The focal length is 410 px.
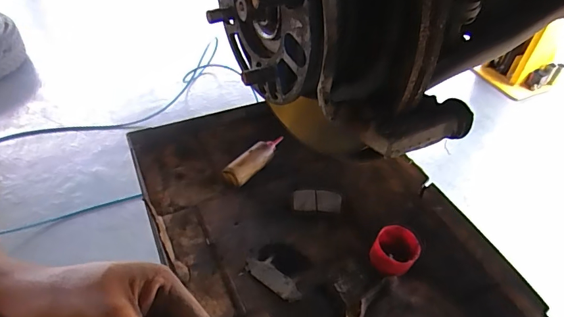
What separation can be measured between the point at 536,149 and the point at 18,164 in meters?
2.371

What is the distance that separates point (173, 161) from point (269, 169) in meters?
0.179

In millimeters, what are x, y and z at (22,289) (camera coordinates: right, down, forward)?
(-140, 70, 220)

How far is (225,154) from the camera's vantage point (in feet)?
2.578

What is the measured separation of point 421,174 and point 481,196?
1.278 meters

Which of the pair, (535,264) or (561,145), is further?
(561,145)

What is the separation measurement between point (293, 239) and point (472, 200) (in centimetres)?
143.3

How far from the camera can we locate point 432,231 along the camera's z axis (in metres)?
0.666

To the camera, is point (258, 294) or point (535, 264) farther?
point (535, 264)

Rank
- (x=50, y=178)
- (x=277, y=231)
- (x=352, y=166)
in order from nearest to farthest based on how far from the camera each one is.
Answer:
(x=277, y=231) < (x=352, y=166) < (x=50, y=178)

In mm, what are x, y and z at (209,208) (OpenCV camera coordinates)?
(-124, 84, 695)

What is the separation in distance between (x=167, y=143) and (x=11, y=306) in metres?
0.589

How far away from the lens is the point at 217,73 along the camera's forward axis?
2.102 metres

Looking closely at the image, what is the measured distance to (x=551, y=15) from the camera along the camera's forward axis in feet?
1.436

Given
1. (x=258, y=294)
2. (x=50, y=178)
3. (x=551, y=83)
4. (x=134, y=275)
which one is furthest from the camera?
(x=551, y=83)

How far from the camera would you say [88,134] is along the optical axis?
1862 mm

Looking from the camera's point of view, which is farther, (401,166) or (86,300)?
(401,166)

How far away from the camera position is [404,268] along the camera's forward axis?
599 mm

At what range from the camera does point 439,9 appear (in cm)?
21.9

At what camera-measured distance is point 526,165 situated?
1.922 meters

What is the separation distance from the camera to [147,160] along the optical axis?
75.7 centimetres

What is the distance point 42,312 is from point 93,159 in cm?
170.3

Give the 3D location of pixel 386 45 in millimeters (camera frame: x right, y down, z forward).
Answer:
(66, -71, 256)
